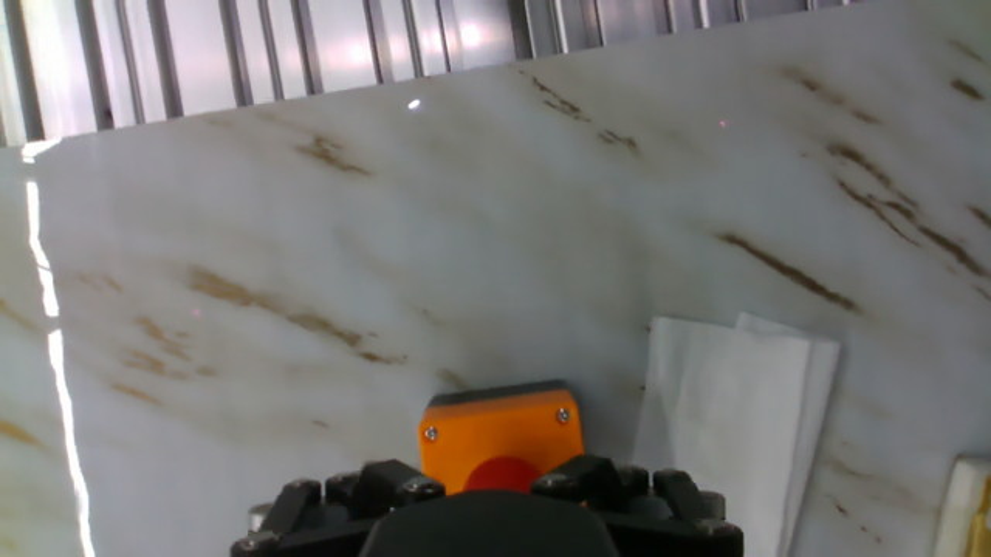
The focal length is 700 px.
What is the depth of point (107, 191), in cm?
39.2
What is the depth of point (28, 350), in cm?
39.4
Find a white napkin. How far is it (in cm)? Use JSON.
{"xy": [728, 423], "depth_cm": 39.6}
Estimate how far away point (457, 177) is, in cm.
39.2
